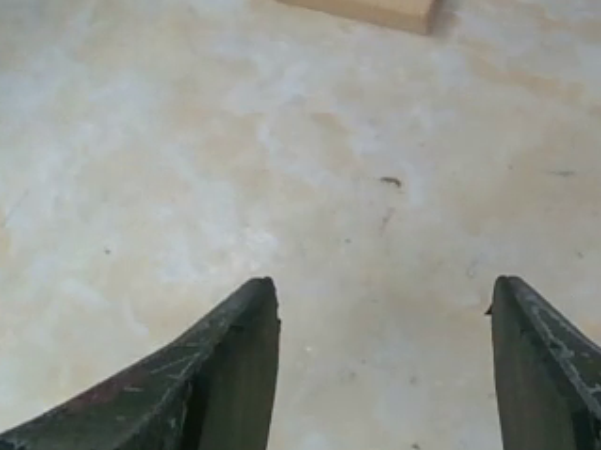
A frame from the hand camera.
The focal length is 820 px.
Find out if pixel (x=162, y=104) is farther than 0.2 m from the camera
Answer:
Yes.
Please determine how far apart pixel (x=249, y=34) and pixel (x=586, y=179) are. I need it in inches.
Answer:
About 6.3 in.
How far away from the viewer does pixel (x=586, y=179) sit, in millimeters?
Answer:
About 303 mm.
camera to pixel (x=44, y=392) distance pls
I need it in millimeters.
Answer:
About 326 mm.
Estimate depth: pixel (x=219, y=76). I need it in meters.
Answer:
About 0.360 m.
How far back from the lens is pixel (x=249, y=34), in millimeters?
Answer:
About 364 mm.
